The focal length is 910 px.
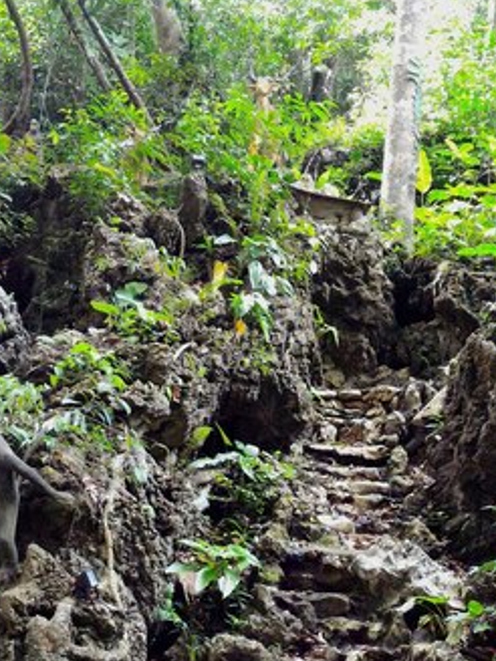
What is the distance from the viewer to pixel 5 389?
6218 mm

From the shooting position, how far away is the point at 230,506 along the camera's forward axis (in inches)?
276

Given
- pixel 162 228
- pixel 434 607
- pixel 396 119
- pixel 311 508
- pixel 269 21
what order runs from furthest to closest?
1. pixel 269 21
2. pixel 396 119
3. pixel 162 228
4. pixel 311 508
5. pixel 434 607

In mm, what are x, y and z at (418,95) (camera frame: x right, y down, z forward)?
(2233, -3040, 12232)

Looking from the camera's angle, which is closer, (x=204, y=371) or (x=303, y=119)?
(x=204, y=371)

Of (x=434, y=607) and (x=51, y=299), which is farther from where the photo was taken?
(x=51, y=299)

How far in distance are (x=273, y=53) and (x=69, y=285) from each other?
6.38 meters

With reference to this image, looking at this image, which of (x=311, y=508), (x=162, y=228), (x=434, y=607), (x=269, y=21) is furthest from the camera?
(x=269, y=21)

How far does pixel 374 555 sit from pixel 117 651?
2.11 metres

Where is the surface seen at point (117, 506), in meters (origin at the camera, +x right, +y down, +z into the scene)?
(-0.83, 1.13, 5.80)

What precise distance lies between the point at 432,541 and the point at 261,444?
2081mm

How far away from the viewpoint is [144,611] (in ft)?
18.7

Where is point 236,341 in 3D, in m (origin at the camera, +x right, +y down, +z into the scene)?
(-0.09, 0.11, 8.07)

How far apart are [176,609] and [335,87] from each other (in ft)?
45.3

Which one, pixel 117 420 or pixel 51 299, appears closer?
pixel 117 420

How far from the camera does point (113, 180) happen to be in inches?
372

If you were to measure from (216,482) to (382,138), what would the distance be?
8.86 metres

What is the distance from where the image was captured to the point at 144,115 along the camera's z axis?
10.3m

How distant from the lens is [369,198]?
45.0 feet

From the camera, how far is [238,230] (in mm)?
9580

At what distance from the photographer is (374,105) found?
15.5 metres

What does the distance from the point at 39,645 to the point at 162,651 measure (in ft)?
3.96

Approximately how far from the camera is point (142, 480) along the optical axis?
6.06 m
